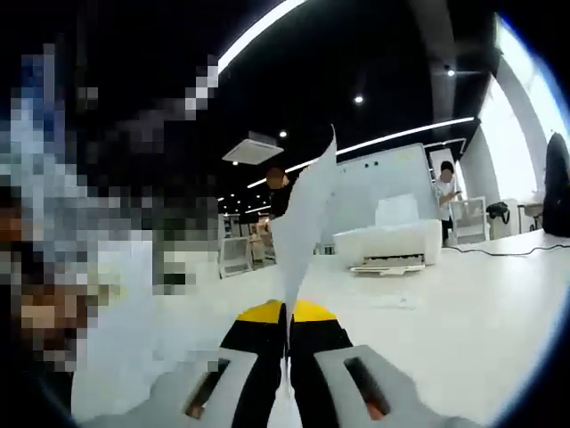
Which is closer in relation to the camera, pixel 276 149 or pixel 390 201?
pixel 390 201

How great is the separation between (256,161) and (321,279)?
359.5 cm

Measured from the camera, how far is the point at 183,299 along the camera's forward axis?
1.633ft

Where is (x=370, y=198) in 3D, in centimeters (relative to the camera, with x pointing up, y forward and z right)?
(12.0, 114.2, 55.4)

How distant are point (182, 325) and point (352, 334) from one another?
0.351 metres

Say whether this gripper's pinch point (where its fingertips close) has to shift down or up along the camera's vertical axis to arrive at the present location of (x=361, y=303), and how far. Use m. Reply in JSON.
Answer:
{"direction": "down", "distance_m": 0.143}

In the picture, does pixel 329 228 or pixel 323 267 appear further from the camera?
pixel 329 228

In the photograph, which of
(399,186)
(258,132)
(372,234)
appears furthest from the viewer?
(258,132)

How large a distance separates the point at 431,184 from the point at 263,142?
2.887 m

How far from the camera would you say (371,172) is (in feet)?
3.678

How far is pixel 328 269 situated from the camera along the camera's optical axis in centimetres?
75.7

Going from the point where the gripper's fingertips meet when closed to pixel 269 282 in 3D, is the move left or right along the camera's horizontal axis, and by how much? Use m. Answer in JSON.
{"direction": "left", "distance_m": 0.073}

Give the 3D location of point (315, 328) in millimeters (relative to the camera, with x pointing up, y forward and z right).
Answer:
(-57, 82, 15)

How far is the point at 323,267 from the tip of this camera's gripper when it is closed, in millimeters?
735

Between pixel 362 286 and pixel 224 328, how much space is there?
0.377m

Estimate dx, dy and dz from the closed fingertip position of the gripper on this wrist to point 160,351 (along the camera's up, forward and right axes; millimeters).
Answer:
(-174, 73, -223)

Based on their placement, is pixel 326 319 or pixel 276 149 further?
pixel 276 149

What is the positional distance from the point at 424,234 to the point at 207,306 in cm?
70.2

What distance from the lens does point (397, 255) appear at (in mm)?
598

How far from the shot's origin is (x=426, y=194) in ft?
2.892

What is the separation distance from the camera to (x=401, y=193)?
3.261 ft

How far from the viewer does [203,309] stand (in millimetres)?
418

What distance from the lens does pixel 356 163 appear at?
1188 millimetres

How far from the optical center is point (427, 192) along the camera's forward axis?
876 millimetres

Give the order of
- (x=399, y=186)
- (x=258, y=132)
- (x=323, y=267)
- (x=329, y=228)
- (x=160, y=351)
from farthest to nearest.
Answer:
(x=258, y=132) → (x=329, y=228) → (x=399, y=186) → (x=323, y=267) → (x=160, y=351)

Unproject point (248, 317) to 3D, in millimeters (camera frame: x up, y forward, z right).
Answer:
(-56, 91, -20)

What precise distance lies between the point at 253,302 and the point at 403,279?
434 mm
